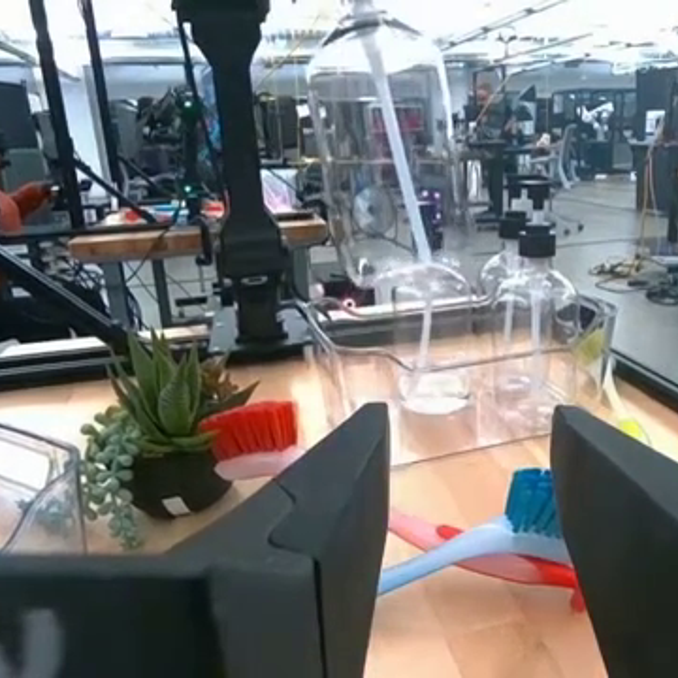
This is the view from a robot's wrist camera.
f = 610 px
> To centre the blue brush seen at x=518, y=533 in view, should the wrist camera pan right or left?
right
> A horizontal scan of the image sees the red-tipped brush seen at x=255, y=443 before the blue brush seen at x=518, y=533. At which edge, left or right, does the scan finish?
right
